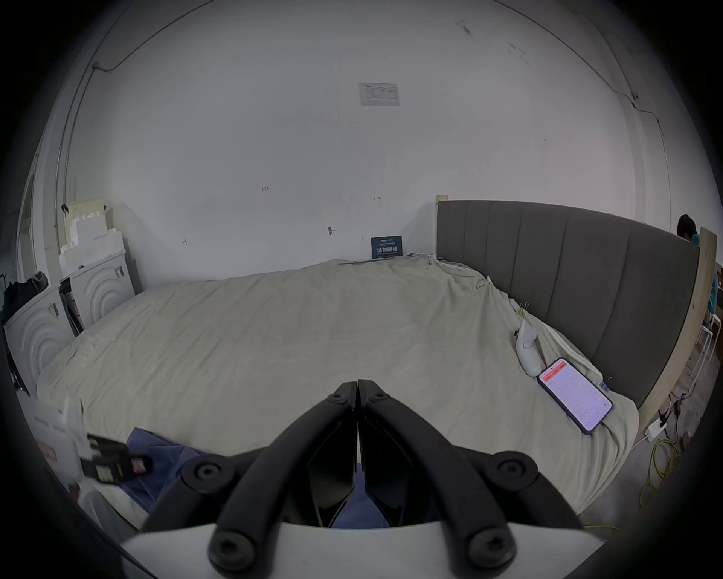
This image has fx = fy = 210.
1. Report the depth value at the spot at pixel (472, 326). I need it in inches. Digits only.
18
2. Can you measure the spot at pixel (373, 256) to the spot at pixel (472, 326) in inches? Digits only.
33
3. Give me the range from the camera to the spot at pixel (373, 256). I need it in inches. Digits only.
48
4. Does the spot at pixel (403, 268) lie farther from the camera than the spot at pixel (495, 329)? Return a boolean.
true
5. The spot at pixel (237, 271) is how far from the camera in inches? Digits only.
46
